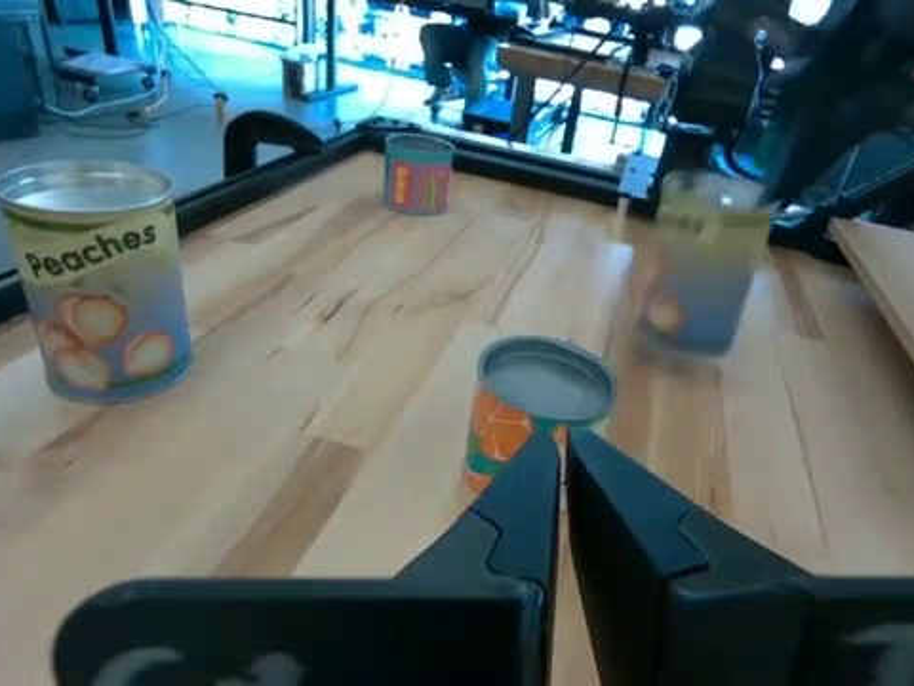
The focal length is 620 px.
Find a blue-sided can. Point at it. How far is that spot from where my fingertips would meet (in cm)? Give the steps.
Where the fingertips would meet: at (558, 457), depth ≈ 11.0 cm
Blue-sided can: at (86, 208), depth ≈ 27.2 cm
Ahead = object depth - fingertip depth = 27.2 - 11.0 = 16.2 cm
Right of the fingertips ≈ -19.5 cm
Down from the fingertips ≈ -8.2 cm
Straight-line distance = √(ahead² + right² + down²) = √(16.2² + (-19.5)² + (-8.2)²) = 26.6 cm
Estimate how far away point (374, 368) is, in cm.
36.2
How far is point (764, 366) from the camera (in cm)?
43.9
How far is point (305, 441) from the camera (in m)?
0.302
